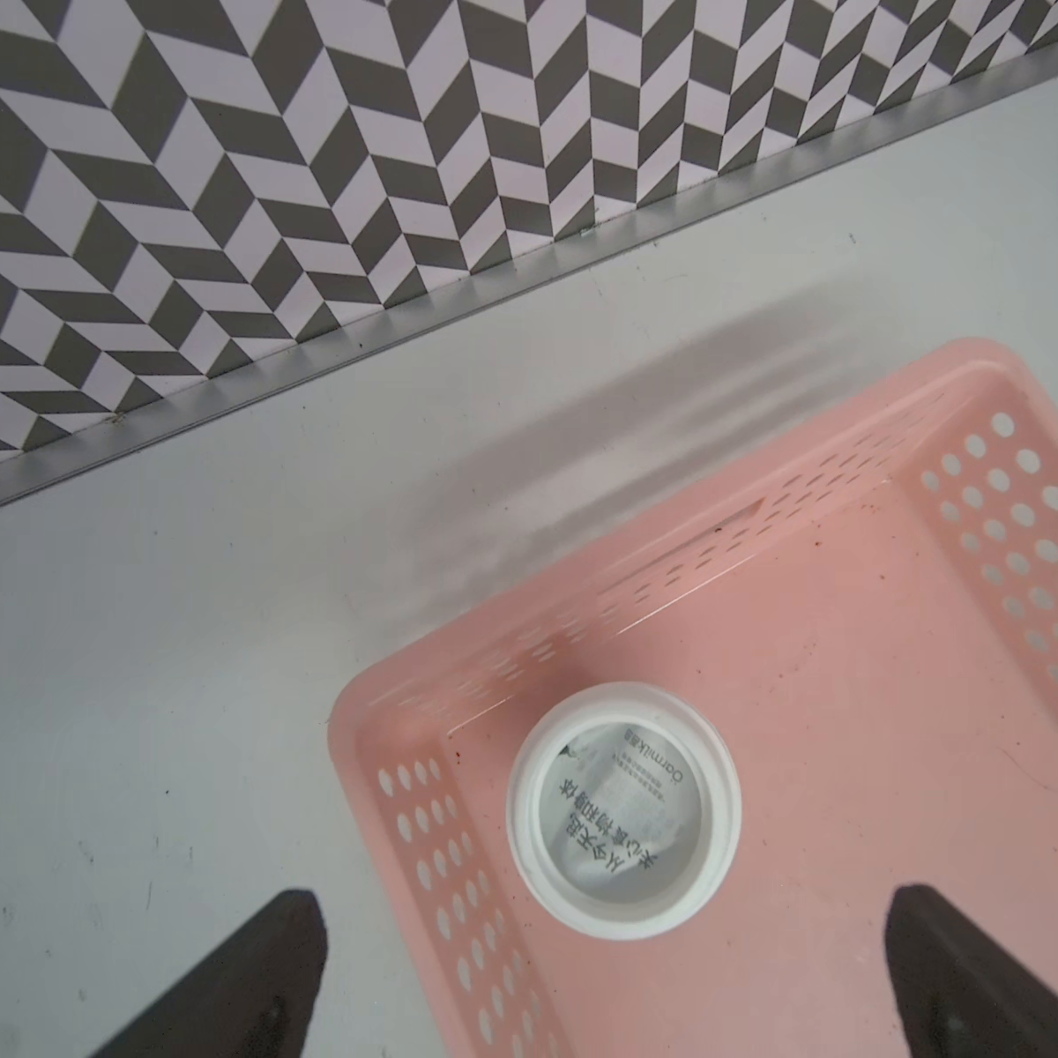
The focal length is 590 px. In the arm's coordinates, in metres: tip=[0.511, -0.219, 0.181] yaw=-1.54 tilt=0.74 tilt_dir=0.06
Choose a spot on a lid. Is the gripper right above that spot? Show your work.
Lid: pixel (621, 820)
Spot straight below the gripper: (579, 823)
Error right in the picture ≈ 0.012 m
Error up in the picture ≈ 0.001 m
Picture right, in the arm's axes = (cos(yaw), sin(yaw)) = (cos(-1.54), sin(-1.54)) = (0.031, -1.000)
Picture up, in the arm's axes = (-sin(yaw), cos(yaw)) = (1.000, 0.031)
Move = error right * picture right + error up * picture up = 0.012 * (0.031, -1.000) + 0.001 * (1.000, 0.031) = (0.001, -0.012) m
New position = tip + move = (0.511, -0.219) + (0.001, -0.012) = (0.512, -0.231) m
Length of the move = sqrt(0.001^2 + (-0.012)^2) = 0.012 m
Lined up (within 0.02 m)? 0.012 < 0.02, so yes
